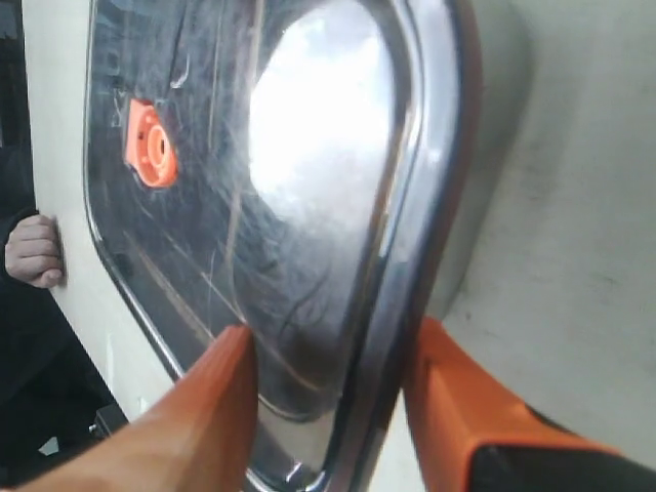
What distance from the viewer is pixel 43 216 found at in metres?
0.70

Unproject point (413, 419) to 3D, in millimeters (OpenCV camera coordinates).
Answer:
(19, 42, 110)

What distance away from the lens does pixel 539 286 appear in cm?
15.5

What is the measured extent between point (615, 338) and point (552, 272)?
0.94 inches

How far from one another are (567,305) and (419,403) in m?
0.07

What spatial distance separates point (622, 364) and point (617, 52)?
83 mm

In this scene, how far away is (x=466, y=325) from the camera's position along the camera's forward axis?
0.18 meters

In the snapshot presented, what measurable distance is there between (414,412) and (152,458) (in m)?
0.06

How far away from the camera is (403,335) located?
9.8cm

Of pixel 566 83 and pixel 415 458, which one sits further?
pixel 415 458

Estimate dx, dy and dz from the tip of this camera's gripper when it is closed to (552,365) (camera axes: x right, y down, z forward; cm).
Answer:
(6.7, 0.9, 3.5)

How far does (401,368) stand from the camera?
10.1 centimetres

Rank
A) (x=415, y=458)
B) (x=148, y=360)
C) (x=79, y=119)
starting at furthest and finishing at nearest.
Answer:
(x=79, y=119) → (x=148, y=360) → (x=415, y=458)

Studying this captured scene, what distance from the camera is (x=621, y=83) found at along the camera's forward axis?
132 millimetres

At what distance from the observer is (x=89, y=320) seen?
619 mm

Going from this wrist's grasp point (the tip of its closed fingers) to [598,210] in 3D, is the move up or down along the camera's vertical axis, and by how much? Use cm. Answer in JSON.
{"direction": "up", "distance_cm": 3.8}

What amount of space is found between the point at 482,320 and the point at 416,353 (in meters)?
0.08

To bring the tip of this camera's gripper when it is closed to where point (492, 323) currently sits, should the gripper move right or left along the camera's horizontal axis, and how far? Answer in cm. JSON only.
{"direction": "right", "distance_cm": 5.4}

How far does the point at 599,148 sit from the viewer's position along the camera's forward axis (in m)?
0.14

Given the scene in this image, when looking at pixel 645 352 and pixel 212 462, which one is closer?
pixel 212 462

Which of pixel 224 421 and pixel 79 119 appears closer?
pixel 224 421

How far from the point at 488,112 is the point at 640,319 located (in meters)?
0.07

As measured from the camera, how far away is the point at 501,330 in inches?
6.59

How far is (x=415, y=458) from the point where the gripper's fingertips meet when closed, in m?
0.11

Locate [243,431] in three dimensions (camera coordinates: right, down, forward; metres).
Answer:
(-0.017, 0.041, 0.102)

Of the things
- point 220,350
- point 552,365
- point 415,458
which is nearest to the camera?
point 220,350

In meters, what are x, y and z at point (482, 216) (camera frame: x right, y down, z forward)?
(0.052, -0.003, 0.168)
